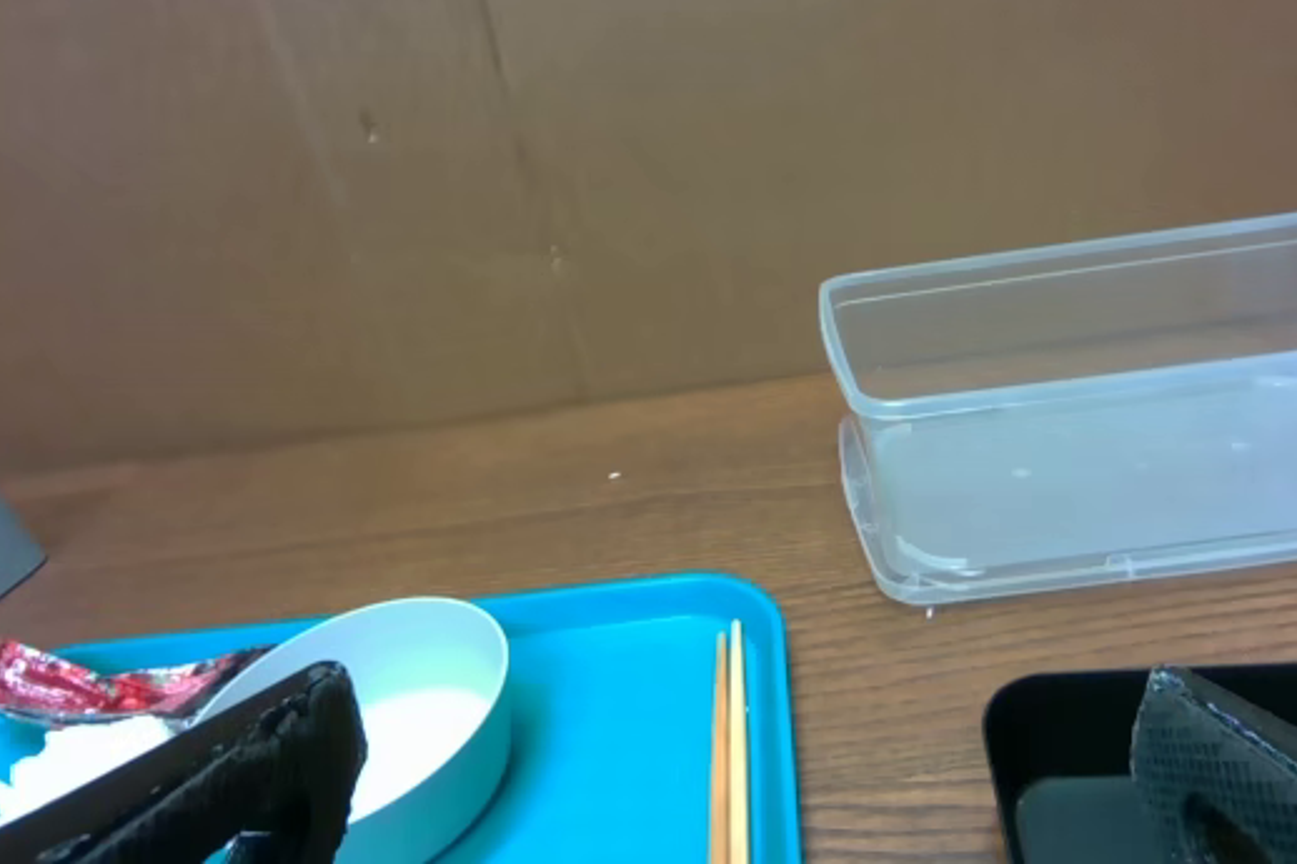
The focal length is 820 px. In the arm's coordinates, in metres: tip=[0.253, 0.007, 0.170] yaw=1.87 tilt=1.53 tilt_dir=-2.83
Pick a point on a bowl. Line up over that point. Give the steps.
Bowl: pixel (419, 647)
Going straight down, the gripper lands: below the image
Gap right in the image: about -0.170 m
Gap up in the image: about 0.201 m
Image right, in the arm's axes = (cos(yaw), sin(yaw)) = (cos(1.87), sin(1.87)) = (-0.295, 0.956)
Image up, in the arm's axes = (-sin(yaw), cos(yaw)) = (-0.956, -0.295)
Move = gap right * image right + gap up * image up = -0.170 * (-0.295, 0.956) + 0.201 * (-0.956, -0.295) = (-0.142, -0.222) m
Target = tip + move = (0.253, 0.007) + (-0.142, -0.222) = (0.111, -0.215) m
Distance to move = sqrt((-0.142)^2 + (-0.222)^2) = 0.264 m
Lined up before moving (within 0.02 m)? 0.264 >= 0.02, so no
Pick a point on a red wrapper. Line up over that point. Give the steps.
Red wrapper: pixel (41, 689)
Going straight down, the gripper lands: below the image
Gap right in the image: about -0.350 m
Gap up in the image: about 0.198 m
Image right, in the arm's axes = (cos(yaw), sin(yaw)) = (cos(1.87), sin(1.87)) = (-0.295, 0.956)
Image up, in the arm's axes = (-sin(yaw), cos(yaw)) = (-0.956, -0.295)
Move = gap right * image right + gap up * image up = -0.350 * (-0.295, 0.956) + 0.198 * (-0.956, -0.295) = (-0.086, -0.393) m
Target = tip + move = (0.253, 0.007) + (-0.086, -0.393) = (0.167, -0.386) m
Distance to move = sqrt((-0.086)^2 + (-0.393)^2) = 0.402 m
Lined up before moving (within 0.02 m)? 0.402 >= 0.02, so no
